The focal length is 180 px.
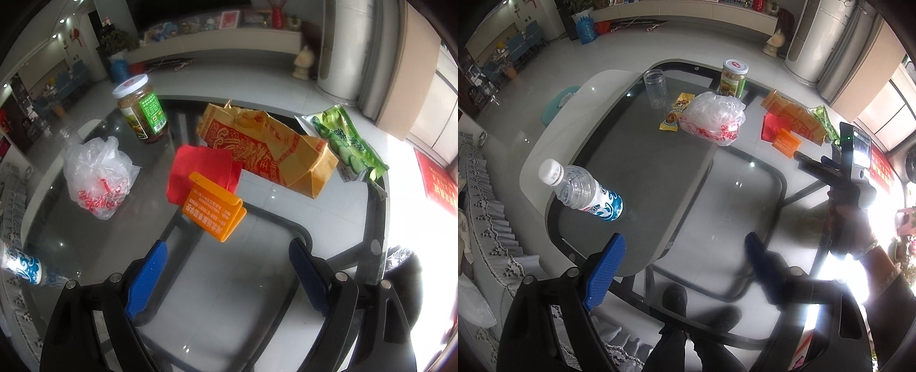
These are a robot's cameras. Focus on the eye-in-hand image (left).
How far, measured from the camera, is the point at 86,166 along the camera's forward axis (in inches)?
6.31

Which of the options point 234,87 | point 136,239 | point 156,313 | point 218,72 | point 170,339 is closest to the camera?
point 136,239

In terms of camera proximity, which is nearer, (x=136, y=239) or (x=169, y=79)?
(x=136, y=239)

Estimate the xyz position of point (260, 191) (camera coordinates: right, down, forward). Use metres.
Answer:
(0.132, -0.015, 0.723)

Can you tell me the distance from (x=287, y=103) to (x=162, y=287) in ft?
4.115

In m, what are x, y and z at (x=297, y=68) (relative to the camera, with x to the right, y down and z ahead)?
(0.615, -1.125, 1.181)

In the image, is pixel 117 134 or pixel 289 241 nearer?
pixel 117 134

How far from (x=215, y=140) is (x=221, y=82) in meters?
1.395

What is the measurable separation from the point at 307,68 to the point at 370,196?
1517 millimetres

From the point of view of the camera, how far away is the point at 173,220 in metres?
0.442

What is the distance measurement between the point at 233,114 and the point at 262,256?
0.507m

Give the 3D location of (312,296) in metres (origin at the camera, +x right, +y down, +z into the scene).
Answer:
(0.046, 0.056, 0.077)

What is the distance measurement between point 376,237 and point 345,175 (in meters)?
0.091

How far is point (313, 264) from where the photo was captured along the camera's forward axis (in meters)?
0.085

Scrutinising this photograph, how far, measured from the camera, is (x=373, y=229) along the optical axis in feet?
0.549

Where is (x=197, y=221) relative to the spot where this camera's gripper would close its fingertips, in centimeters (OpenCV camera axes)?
(-3.4, -0.7, 5.8)

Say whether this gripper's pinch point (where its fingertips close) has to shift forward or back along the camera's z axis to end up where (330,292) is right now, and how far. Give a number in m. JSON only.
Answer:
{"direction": "back", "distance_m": 0.062}

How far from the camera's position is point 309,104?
1020mm

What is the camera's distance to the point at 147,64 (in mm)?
1883

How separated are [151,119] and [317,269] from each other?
0.280 meters

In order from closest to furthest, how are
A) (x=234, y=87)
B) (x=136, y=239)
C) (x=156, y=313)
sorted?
(x=136, y=239)
(x=156, y=313)
(x=234, y=87)

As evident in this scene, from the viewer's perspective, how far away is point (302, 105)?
1.014 m

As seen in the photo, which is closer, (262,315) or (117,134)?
(117,134)

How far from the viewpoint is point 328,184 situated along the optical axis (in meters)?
0.695

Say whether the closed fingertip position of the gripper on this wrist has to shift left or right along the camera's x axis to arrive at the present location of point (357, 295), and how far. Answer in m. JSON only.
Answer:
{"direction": "right", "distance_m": 0.060}

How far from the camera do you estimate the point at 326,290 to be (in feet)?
0.221

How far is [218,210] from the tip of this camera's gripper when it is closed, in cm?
5.2
